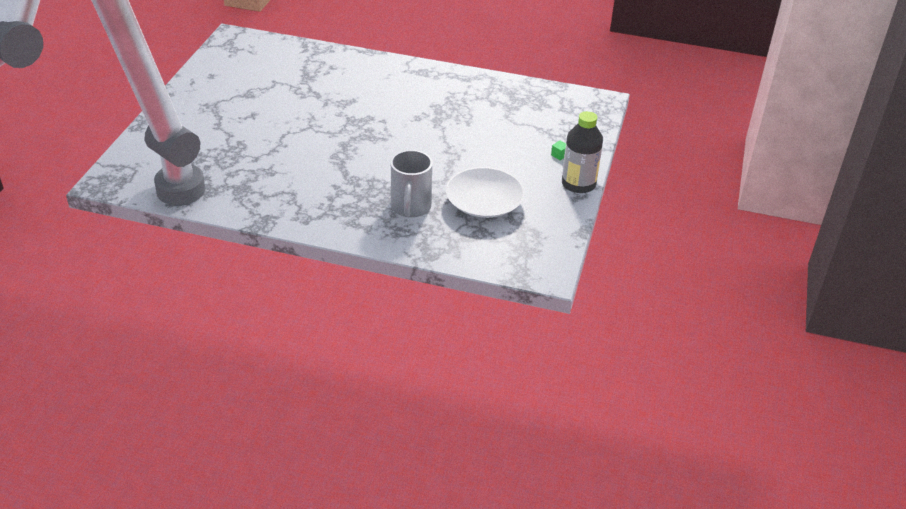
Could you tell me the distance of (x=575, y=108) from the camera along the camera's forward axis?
1.98 meters

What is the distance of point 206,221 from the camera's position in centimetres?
169.5

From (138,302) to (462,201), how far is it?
4.487ft

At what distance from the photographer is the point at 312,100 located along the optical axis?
1967 mm

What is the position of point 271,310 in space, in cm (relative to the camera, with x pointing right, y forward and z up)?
(-47.8, 279.3, -14.8)

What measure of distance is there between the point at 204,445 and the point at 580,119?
4.145ft

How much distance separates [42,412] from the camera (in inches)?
98.86

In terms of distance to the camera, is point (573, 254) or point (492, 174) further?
point (492, 174)

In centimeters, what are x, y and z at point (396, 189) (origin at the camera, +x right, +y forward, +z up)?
(-9.0, 169.2, 10.5)

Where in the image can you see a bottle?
(582,155)

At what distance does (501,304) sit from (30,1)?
169.3 cm

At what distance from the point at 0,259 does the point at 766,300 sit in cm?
209.7

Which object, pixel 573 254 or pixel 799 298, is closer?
pixel 573 254

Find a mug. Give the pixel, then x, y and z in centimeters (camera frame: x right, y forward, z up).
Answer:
(411, 183), at (-6.5, 166.6, 11.2)

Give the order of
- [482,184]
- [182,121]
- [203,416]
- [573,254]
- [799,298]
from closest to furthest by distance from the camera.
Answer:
[573,254] < [482,184] < [182,121] < [203,416] < [799,298]

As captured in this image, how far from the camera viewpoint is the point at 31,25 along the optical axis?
135.9 centimetres

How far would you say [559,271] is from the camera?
1632mm

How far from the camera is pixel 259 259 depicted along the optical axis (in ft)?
9.65

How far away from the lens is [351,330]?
9.014ft
